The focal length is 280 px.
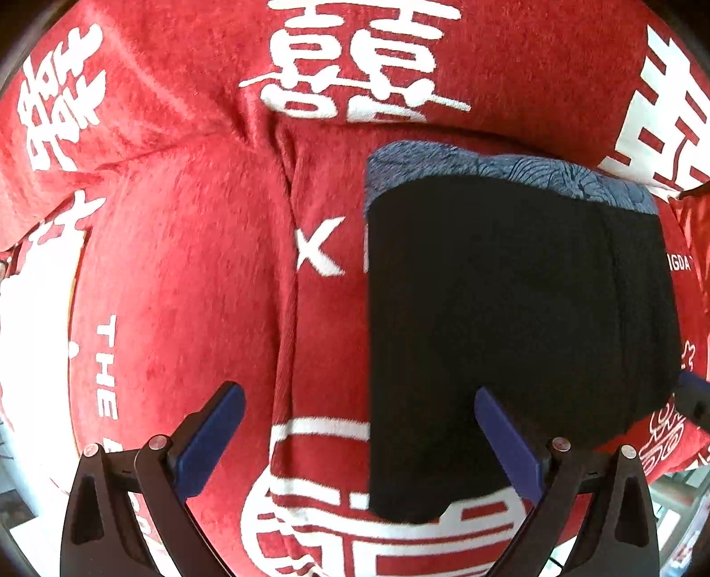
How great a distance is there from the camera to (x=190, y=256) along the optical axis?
0.707 feet

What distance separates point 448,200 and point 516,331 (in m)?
0.076

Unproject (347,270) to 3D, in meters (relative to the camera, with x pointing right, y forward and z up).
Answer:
(-0.006, 0.220, 0.014)

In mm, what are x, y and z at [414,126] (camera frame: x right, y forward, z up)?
(56, 229, 155)

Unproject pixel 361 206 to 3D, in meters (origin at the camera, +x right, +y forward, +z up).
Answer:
(0.005, 0.228, 0.069)

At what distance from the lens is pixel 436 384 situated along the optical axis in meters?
0.119

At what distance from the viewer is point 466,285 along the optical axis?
0.129 meters

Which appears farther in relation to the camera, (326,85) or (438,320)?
(326,85)

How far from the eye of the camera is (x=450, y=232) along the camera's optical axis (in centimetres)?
13.5

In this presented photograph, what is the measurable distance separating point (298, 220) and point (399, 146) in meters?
0.124

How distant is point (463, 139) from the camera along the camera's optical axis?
231mm

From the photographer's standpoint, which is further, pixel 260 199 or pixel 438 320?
pixel 260 199

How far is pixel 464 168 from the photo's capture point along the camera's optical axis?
0.135 meters

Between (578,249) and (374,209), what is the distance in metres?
0.131

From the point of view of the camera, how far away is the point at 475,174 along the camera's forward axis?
13.5cm

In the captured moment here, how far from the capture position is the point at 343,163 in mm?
241

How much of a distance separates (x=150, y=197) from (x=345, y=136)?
214 mm

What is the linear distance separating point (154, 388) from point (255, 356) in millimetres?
102

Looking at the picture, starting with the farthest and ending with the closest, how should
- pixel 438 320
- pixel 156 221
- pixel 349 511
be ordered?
pixel 156 221
pixel 349 511
pixel 438 320

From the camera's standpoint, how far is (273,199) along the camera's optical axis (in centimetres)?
24.4

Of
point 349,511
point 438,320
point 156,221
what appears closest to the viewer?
point 438,320

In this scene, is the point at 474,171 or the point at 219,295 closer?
the point at 474,171

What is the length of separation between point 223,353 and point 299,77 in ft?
0.759
